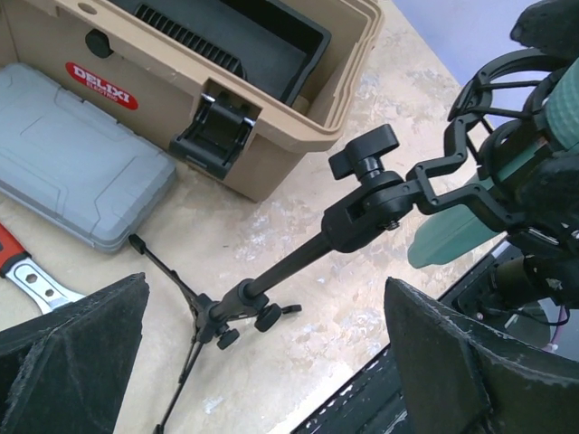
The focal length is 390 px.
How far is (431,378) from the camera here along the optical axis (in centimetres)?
9.9

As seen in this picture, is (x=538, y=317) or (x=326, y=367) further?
(x=538, y=317)

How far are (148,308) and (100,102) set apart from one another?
22.3 cm

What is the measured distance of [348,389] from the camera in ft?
1.404

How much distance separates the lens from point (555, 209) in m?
0.096

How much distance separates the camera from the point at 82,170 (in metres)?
0.370

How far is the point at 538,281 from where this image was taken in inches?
19.98

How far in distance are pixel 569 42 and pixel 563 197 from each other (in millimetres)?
89

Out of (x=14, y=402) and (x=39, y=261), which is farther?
(x=39, y=261)

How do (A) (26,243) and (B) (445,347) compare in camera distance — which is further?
(A) (26,243)

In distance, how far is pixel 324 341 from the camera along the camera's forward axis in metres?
0.443

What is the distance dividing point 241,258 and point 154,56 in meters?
0.231

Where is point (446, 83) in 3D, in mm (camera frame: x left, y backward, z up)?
(-306, -758, 260)

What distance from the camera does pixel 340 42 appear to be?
0.474 metres

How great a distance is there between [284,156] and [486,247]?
0.404m

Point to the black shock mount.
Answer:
(487, 153)

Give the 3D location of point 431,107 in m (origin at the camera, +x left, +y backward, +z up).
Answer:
(-0.257, -0.706, 0.199)

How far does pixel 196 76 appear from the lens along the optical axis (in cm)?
30.8
